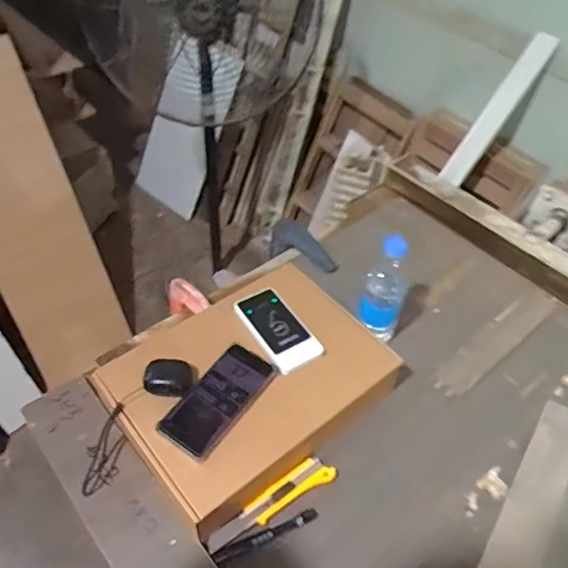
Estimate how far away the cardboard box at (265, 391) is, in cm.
77.7
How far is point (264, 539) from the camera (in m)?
0.67
